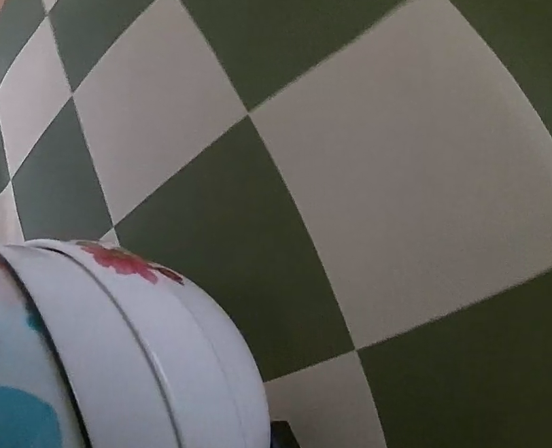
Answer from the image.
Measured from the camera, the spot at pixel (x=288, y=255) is 5 inches away.
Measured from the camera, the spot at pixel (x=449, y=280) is 4 inches away.
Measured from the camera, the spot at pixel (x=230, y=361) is 4 inches away.
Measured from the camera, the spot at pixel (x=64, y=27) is 8 inches away.
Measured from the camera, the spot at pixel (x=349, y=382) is 4 inches away.
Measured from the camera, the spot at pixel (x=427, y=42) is 4 inches away.
